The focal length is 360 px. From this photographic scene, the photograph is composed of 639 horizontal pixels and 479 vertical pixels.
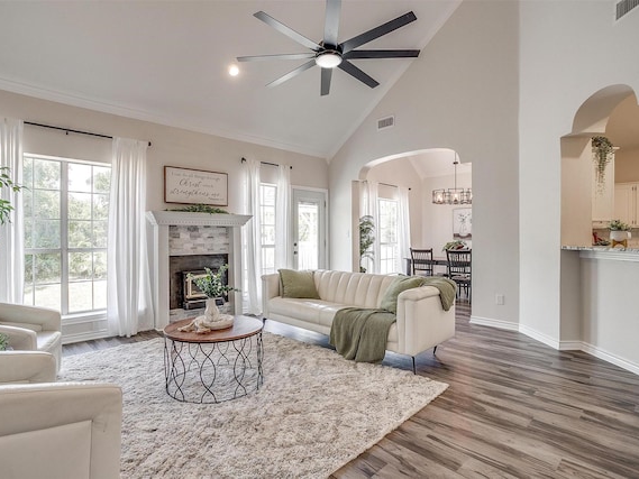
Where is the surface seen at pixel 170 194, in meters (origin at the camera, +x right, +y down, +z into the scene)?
(-2.16, -0.65, 5.07)

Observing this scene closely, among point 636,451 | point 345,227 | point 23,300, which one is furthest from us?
point 345,227

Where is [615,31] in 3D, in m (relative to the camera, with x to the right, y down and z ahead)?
(2.74, -1.92, 3.36)

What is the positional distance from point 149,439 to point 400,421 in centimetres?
164

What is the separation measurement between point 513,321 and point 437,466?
339 centimetres

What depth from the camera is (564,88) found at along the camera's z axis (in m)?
3.97

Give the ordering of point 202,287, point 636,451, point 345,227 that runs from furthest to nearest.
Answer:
point 345,227, point 202,287, point 636,451

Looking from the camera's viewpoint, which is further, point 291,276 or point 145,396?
point 291,276

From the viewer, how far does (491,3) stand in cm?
480

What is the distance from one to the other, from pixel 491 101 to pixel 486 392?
3821 millimetres

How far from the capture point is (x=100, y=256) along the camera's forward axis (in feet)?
15.2

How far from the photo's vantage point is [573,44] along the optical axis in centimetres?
383

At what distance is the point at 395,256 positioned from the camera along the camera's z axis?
29.8 ft

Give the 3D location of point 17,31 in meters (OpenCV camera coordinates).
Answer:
(-3.05, -2.10, 3.50)

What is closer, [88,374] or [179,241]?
[88,374]

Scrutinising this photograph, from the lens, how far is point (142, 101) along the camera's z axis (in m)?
4.70

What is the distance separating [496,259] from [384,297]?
205 centimetres

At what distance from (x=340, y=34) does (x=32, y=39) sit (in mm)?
3558

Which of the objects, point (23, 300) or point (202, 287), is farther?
point (23, 300)

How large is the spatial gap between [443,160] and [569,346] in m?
5.85

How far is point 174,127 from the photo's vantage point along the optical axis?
5173 millimetres

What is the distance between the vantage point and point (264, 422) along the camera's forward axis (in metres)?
2.42

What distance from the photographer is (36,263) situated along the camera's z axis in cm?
415
